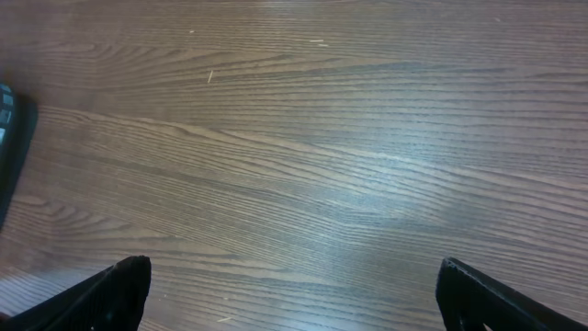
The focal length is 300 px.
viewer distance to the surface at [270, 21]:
43.7 centimeters
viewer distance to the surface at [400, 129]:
36.4 centimeters
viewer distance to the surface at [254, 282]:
38.5 centimeters
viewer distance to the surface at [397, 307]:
33.5 centimeters
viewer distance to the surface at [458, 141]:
34.4 centimeters
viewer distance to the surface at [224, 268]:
39.9 centimeters
